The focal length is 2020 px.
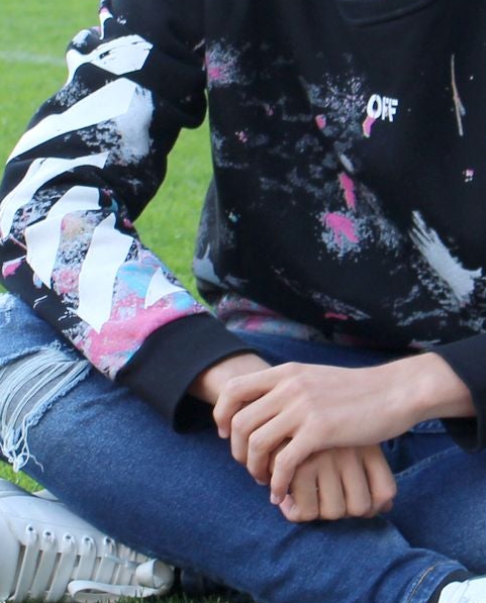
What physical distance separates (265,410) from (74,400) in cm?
36

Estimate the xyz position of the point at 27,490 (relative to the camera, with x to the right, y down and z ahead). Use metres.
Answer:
(-0.29, 0.25, 2.72)

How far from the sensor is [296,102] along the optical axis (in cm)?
270

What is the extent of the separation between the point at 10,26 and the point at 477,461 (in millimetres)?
4256

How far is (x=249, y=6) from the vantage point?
266 cm

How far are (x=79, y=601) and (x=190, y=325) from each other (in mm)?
408

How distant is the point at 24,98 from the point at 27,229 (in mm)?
3056

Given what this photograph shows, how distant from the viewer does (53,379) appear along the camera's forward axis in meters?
2.65

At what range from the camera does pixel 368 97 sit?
264 cm

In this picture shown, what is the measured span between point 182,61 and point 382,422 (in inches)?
24.7

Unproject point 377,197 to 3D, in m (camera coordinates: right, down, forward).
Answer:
(0.18, -0.14, 2.68)

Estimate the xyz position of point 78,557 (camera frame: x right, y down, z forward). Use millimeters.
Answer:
(-211, 328, 2599)

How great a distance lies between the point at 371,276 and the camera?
271cm

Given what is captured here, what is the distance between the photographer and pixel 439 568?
2.49 m

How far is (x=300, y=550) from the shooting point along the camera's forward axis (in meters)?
2.50

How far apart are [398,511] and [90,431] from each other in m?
0.41

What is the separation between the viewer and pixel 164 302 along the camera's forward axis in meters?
2.51

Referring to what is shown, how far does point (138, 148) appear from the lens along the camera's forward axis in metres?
2.70
